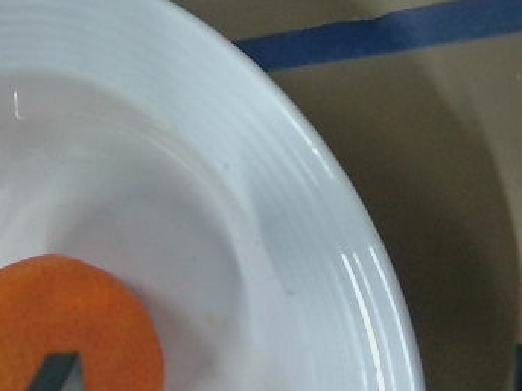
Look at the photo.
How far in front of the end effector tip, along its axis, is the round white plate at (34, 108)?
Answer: about 6.3 cm
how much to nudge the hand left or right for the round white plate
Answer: left by 7.7 cm
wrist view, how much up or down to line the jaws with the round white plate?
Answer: up by 5.4 cm
